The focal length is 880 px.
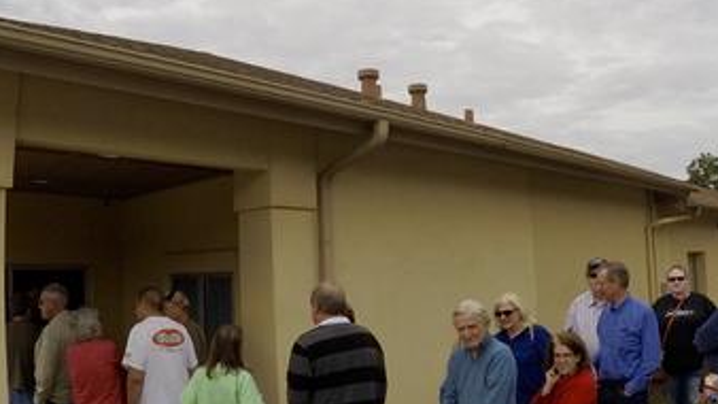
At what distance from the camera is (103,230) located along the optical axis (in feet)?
34.9

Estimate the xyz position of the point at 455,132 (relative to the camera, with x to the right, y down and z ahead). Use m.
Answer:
(0.87, -0.62, 7.84)

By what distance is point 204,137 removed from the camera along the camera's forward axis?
6.22 meters

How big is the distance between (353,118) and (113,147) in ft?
6.41

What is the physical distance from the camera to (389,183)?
7.82m

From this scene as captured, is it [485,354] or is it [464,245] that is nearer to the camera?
[485,354]

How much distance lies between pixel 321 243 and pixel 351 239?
1.30 feet

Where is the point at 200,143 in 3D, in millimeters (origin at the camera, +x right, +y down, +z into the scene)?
(-1115, -410, 6186)

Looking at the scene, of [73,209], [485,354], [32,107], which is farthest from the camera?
[73,209]

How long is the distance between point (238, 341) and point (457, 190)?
4.00 m

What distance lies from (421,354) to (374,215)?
1.47 meters

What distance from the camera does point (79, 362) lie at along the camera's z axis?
5.91 meters

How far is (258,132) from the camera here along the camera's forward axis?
260 inches

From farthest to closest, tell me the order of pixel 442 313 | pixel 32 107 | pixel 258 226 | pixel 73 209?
pixel 73 209
pixel 442 313
pixel 258 226
pixel 32 107

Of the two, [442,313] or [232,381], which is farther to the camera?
[442,313]

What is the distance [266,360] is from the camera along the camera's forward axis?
658cm

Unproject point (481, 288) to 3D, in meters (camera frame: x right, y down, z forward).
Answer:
(1.27, 0.89, 9.06)

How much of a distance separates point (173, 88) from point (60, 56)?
868 millimetres

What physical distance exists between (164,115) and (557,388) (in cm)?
313

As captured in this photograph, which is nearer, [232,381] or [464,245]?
[232,381]

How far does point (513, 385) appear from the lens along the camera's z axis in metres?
4.48

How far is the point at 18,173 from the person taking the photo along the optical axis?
8.48m

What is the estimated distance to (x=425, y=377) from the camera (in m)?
8.15
